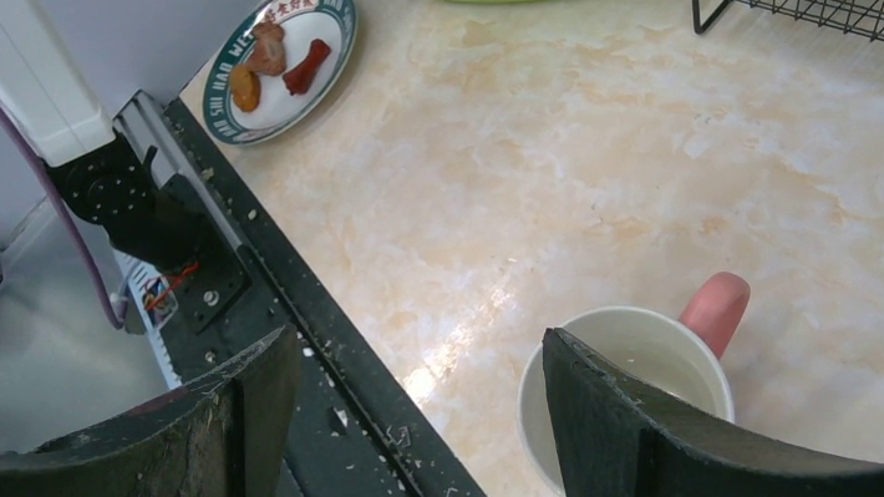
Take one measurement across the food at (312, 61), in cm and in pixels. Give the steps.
Actual size: about 6.0 cm
Endpoints: (289, 90), (327, 45)
Size in the image = sqrt((327 - 289)^2 + (90 - 45)^2) = 59 px
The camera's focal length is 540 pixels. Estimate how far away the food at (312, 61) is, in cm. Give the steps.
Depth = focal length * actual size / size in the image = 540 * 6.0 / 59 = 54.9 cm
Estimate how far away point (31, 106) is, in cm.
35.9
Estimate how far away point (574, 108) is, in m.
0.389
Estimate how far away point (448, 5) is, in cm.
49.2
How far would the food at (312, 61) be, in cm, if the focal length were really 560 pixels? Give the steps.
Depth = focal length * actual size / size in the image = 560 * 6.0 / 59 = 56.9 cm
